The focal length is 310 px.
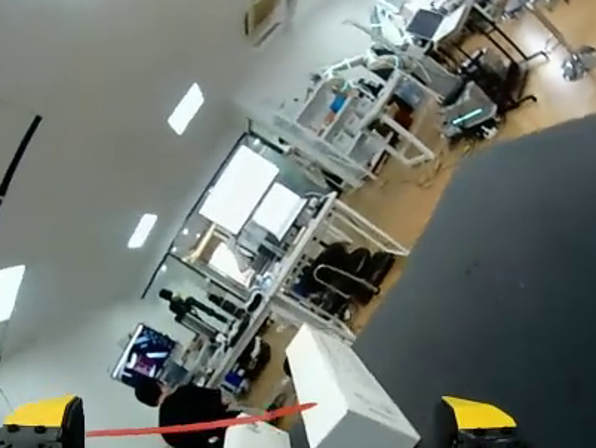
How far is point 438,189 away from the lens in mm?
2413

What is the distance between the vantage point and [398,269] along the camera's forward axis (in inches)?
89.28

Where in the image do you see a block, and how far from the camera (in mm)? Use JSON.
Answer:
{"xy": [349, 402], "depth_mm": 263}

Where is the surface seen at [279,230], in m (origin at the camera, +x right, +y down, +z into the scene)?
(-0.144, 0.051, 2.434)

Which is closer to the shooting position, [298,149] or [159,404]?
[159,404]

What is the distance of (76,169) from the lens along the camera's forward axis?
217.7 centimetres

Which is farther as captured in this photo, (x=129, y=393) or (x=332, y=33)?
(x=332, y=33)

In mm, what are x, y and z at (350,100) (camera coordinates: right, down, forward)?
(847, -1934, 4567)

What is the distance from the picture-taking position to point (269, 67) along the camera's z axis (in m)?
4.731

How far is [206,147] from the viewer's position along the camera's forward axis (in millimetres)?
5023

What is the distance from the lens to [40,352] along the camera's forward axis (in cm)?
242.9

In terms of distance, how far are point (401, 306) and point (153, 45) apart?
8.970ft

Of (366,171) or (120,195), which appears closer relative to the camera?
(120,195)

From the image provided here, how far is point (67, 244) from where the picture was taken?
101.38 inches

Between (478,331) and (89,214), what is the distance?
3443 millimetres

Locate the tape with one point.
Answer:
(194, 426)

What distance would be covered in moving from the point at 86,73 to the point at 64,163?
784 millimetres

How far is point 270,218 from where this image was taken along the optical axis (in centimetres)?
242.1

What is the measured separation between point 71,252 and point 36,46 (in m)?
2.371
